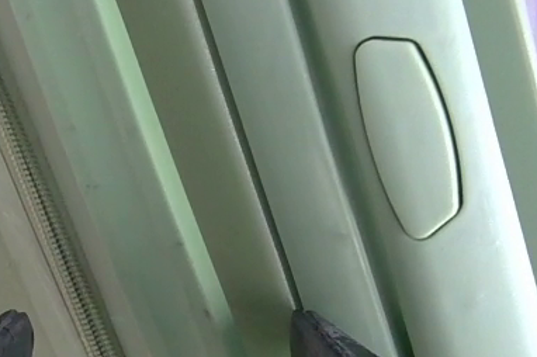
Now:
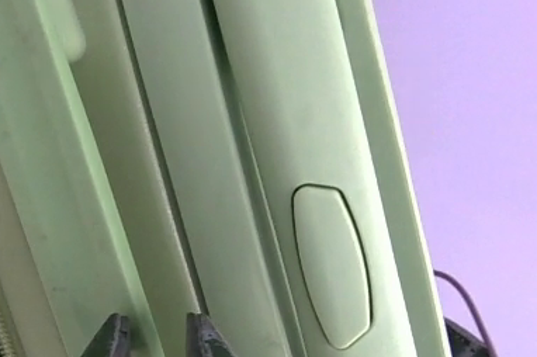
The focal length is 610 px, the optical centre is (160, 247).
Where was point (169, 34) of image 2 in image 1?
out of view
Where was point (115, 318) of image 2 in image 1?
moved
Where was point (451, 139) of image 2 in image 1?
out of view
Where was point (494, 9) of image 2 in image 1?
out of view
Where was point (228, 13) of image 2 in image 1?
out of view
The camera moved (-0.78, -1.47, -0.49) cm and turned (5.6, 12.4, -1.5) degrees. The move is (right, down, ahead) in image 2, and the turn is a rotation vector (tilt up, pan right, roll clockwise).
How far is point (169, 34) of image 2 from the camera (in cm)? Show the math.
In image 1: out of view, so can't triangulate
Depth ≈ 13.9 cm
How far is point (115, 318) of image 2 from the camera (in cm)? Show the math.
In image 1: it moved, so can't triangulate
Depth ≈ 13.6 cm
